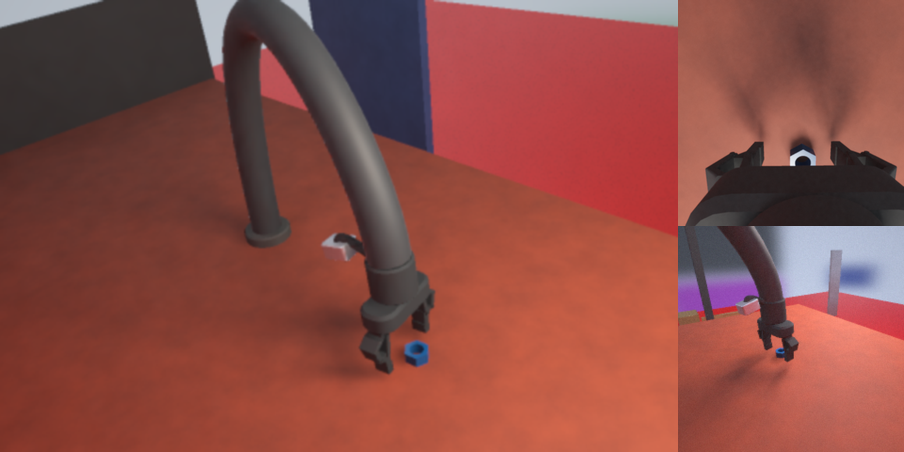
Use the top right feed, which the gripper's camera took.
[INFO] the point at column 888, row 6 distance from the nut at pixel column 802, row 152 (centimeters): 19.0
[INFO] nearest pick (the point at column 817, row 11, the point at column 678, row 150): point at column 817, row 11
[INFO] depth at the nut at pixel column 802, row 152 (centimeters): 15.4
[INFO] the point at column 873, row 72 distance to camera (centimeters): 15.1
